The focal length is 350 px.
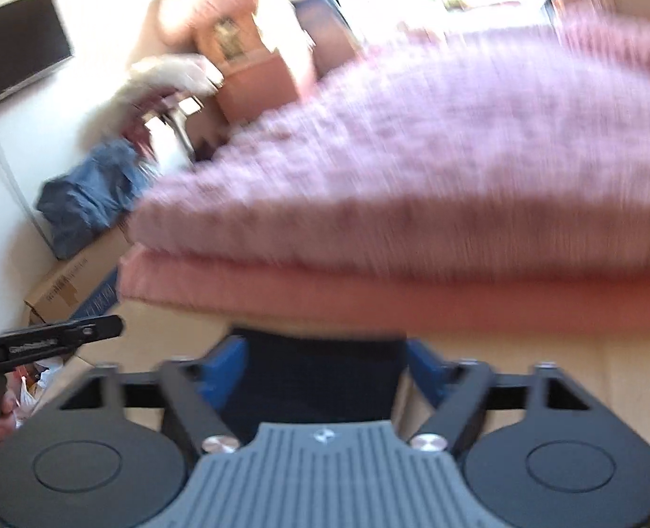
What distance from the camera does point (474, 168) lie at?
38.0 cm

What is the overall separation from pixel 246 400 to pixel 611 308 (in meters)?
0.414

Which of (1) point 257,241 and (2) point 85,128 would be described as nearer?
(1) point 257,241

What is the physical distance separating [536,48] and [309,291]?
140.0 cm

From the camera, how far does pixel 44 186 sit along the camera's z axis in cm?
102.1

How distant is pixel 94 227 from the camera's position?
3.819 feet

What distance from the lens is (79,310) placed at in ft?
3.724

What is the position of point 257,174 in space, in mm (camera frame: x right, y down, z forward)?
(-116, -152, 586)

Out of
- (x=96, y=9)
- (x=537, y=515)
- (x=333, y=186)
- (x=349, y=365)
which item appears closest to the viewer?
(x=537, y=515)

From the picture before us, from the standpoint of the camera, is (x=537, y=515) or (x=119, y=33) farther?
(x=119, y=33)

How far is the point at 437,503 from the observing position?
4.1cm

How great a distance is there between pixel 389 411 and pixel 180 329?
372mm

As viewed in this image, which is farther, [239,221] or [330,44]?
[330,44]

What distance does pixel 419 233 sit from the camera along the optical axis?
1.251 ft

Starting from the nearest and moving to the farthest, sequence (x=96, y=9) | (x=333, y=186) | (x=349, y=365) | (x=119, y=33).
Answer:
(x=349, y=365) < (x=333, y=186) < (x=96, y=9) < (x=119, y=33)

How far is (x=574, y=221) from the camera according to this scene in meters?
0.297

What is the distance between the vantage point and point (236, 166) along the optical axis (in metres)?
0.666

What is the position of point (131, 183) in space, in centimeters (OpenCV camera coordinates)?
(-81.7, -33.9, 131.2)

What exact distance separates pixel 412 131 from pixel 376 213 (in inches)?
10.81

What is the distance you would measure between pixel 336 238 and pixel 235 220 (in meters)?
0.163

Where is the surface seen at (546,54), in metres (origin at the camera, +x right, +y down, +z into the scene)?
(0.825, -0.770, 0.950)

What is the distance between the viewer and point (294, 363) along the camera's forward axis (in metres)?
0.378

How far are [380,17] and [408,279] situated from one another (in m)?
2.228
